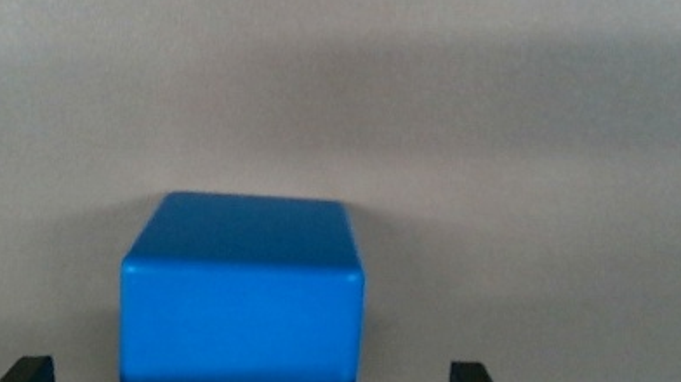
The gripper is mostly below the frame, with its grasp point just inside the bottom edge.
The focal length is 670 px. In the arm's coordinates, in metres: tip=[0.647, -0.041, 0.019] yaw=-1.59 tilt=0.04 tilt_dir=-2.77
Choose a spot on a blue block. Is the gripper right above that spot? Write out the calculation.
Blue block: at (242, 287)
Going straight down, the gripper lands at: (258, 379)
Gap right in the image ≈ -0.002 m
Gap up in the image ≈ 0.034 m
Image right, in the arm's axes = (cos(yaw), sin(yaw)) = (cos(-1.59), sin(-1.59)) = (-0.019, -1.000)
Image up, in the arm's axes = (-sin(yaw), cos(yaw)) = (1.000, -0.019)
Move = gap right × image right + gap up × image up = -0.002 × (-0.019, -1.000) + 0.034 × (1.000, -0.019) = (0.034, 0.001) m
Target = tip + move = (0.647, -0.041) + (0.034, 0.001) = (0.681, -0.040) m
Length of the move = √(0.034² + 0.001²) = 0.034 m
Lined up (within 0.02 m)? 0.034 ≥ 0.02, so no
